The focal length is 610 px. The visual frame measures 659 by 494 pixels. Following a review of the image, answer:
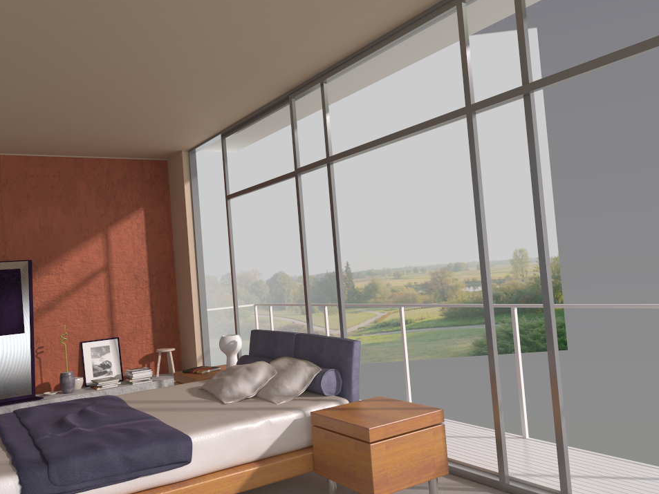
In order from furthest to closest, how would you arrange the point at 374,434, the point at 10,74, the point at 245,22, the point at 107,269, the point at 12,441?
the point at 107,269 → the point at 10,74 → the point at 245,22 → the point at 12,441 → the point at 374,434

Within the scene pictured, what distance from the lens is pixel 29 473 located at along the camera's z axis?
3.10 meters

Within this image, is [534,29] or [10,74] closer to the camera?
[10,74]

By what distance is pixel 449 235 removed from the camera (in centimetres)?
2420

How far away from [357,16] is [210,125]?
3.02m

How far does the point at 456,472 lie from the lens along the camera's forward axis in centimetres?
412

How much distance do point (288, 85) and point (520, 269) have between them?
20.0 meters

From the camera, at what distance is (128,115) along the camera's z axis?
6153 millimetres

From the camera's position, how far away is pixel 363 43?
15.4 feet

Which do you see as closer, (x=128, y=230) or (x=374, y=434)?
(x=374, y=434)

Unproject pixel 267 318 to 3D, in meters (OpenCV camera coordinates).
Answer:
(-2.50, 2.89, 24.96)

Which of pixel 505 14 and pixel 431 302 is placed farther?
pixel 431 302

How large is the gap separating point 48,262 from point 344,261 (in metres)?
17.6

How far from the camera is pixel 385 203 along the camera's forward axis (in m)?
24.5

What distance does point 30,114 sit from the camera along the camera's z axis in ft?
19.2

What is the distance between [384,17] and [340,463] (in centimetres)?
294

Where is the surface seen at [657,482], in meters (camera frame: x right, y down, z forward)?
(1.90, 1.36, 3.53)

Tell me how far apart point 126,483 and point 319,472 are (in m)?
1.16

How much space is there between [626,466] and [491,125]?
21.7m

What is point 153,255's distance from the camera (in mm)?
8230

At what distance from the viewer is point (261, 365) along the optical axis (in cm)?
465

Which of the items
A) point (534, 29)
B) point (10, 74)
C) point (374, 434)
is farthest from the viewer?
point (534, 29)

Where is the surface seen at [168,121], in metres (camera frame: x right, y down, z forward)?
(-1.70, -1.33, 6.48)
